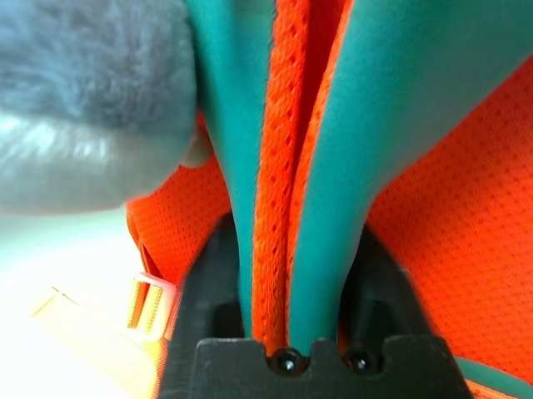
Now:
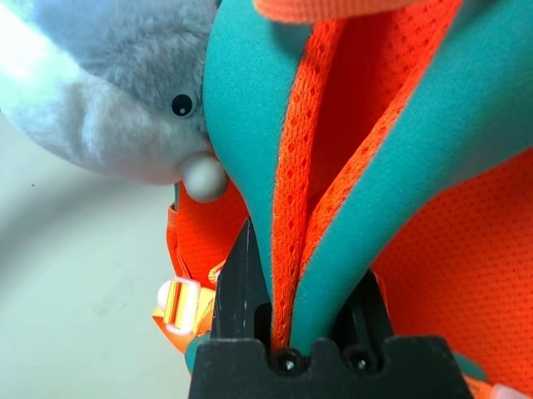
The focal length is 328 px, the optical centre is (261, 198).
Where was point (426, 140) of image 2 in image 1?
moved
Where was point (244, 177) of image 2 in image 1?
moved
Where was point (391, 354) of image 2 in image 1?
on the gripper
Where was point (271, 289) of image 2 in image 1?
moved
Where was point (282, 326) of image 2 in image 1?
moved
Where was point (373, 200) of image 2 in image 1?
moved
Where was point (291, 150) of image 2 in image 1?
moved
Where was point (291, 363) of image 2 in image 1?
on the gripper
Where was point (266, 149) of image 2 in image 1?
moved
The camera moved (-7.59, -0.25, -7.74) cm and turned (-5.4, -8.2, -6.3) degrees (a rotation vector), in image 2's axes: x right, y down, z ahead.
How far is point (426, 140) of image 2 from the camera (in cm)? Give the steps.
Same point in image 1: it moved, so can't triangulate
Estimated depth ≈ 6.2 cm
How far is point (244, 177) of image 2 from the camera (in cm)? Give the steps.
Same point in image 1: it moved, so can't triangulate
Estimated depth ≈ 8.1 cm
